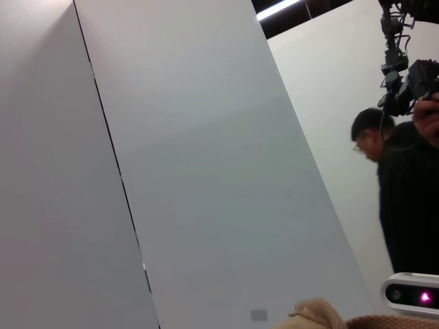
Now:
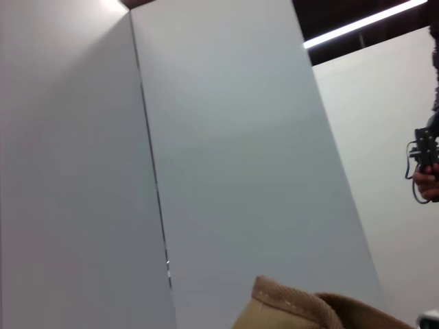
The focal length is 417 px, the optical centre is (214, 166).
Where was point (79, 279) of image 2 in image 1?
[57, 297]
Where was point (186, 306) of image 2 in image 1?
[168, 304]
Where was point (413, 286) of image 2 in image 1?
[376, 247]
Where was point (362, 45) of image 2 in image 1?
[309, 16]
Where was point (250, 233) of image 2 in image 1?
[225, 224]
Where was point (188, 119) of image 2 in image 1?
[149, 113]
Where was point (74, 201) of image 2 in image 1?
[40, 215]
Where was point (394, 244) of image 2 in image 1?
[355, 209]
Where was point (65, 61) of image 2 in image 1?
[11, 64]
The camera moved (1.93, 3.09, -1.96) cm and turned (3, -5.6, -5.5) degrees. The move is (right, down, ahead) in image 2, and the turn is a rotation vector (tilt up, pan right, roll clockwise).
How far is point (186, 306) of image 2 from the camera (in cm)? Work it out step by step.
Same point in image 1: (168, 304)
Lens distortion: small
With the camera's turn undone = (168, 304) rotated by (-3, 5.6, 5.5) degrees = (194, 324)
Disparity in y = 324 - 306 = 18 px
Pixels from centre = 324 - 166 = 158 px
Depth = (focal length · move down - pixels from centre · move ahead) / disparity = (417 · 3.09 - 158 · (-1.96)) / 18 = (1288.53 - (-309.68)) / 18 = 1598.21 / 18 = 88.8 cm
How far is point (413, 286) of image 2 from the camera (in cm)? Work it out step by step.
Same point in image 1: (376, 247)
Lens distortion: small
With the camera's turn undone = (376, 247) rotated by (-3, 5.6, 5.5) degrees = (417, 292)
Disparity in y = 292 - 286 = 6 px, too small to triangulate
Estimated depth ≈ 244.1 cm
